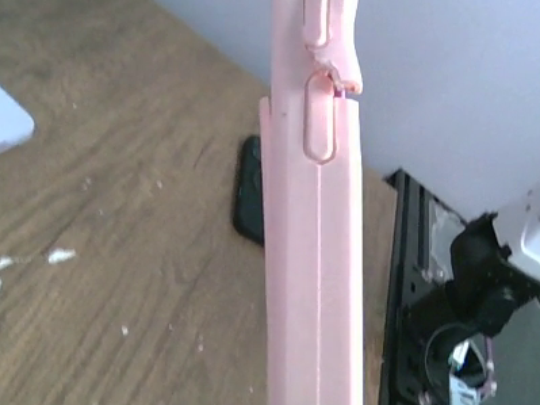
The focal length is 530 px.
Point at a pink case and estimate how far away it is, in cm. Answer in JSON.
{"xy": [310, 140], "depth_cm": 7.3}
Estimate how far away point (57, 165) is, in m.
0.415
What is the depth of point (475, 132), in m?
0.746
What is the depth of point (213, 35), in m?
0.719
